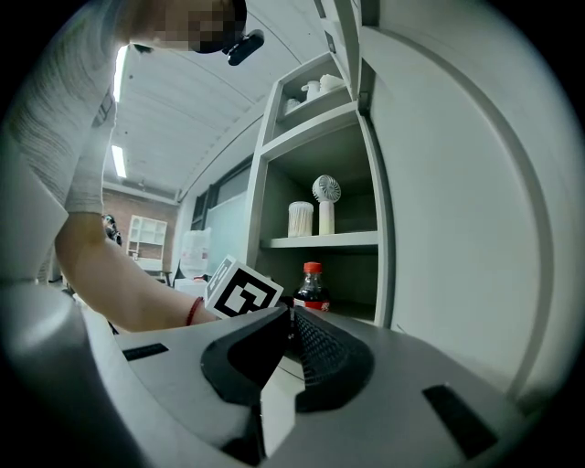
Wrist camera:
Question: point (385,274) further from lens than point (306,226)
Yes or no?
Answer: no

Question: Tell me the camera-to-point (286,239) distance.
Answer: It's about 302 mm away.

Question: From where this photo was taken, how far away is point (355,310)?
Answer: About 423 mm from the camera.

